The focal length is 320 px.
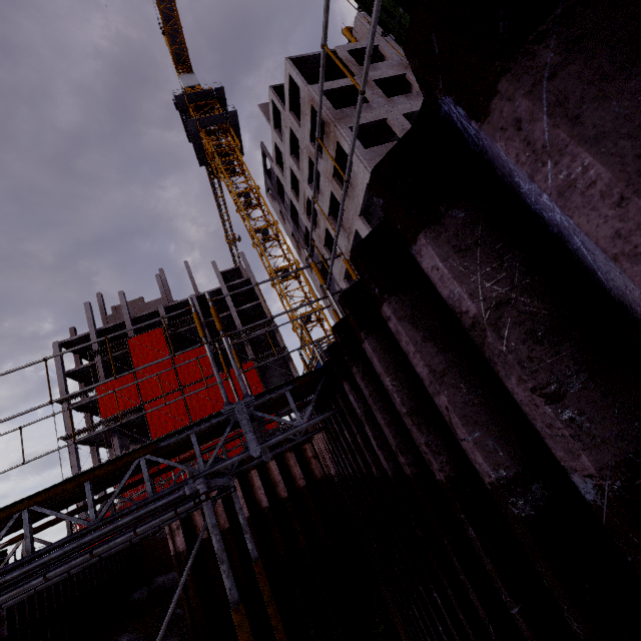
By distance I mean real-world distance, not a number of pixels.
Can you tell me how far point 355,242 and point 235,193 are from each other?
14849 millimetres

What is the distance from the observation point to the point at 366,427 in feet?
9.25

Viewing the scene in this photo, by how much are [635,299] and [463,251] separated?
47cm

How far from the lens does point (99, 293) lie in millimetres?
44656

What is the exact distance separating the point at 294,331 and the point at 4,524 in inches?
993

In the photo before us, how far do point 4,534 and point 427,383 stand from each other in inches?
149

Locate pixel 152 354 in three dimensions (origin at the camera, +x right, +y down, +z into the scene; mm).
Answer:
(-18582, 3716, 35500)

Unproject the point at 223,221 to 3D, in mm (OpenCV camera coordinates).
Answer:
(-19451, -19854, 64500)

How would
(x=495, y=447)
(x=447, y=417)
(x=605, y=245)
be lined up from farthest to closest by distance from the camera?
(x=447, y=417), (x=495, y=447), (x=605, y=245)

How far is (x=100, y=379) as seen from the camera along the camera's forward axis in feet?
118

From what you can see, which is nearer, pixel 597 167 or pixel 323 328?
pixel 597 167

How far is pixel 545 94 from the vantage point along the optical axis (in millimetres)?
643

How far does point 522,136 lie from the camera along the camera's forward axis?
2.28ft

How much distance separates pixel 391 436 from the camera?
2.28 m

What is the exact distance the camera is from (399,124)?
67.8ft

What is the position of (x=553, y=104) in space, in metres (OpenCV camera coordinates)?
(0.46, -0.43, 0.63)

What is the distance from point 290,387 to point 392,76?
27.3m

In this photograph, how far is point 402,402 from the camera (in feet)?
6.17

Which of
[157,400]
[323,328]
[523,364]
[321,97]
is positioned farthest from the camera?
[157,400]

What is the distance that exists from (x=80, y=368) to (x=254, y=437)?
42.9m

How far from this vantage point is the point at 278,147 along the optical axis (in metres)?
33.8

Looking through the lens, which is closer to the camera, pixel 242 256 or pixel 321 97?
pixel 321 97

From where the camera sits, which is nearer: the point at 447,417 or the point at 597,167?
the point at 597,167
